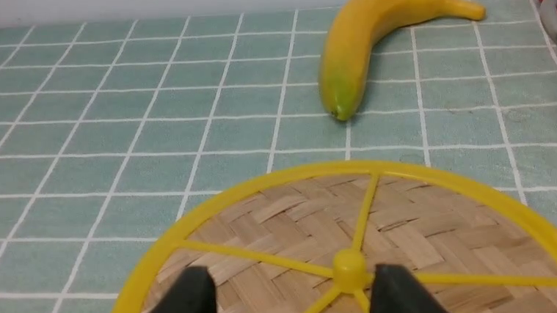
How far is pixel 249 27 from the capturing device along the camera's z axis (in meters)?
0.560

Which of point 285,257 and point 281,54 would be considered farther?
point 281,54

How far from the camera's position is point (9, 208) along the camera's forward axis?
1.293 feet

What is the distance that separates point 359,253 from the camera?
0.974ft

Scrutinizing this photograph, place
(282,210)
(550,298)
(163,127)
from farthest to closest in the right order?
1. (163,127)
2. (282,210)
3. (550,298)

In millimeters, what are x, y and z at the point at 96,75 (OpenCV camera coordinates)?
(-143, -63, 519)

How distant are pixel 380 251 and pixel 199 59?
270mm

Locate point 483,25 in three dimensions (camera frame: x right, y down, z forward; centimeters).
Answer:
(16.1, -10.3, 51.9)

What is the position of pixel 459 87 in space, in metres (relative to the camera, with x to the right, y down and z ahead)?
(0.123, -0.047, 0.451)

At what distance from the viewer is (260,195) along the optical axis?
354 millimetres

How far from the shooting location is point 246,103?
0.464 m

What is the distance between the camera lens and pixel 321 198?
0.345 metres

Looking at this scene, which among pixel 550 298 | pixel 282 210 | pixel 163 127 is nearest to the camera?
pixel 550 298

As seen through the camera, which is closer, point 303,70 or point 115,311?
point 115,311

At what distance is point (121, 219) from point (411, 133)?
18.3cm

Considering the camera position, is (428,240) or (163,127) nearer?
(428,240)

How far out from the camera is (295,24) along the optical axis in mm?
556

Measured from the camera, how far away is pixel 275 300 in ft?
0.952

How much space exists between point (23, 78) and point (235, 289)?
0.318 metres

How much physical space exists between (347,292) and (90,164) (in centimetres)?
20.7

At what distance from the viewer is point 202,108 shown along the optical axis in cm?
46.3

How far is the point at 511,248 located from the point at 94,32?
0.417 m

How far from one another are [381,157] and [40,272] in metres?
0.202
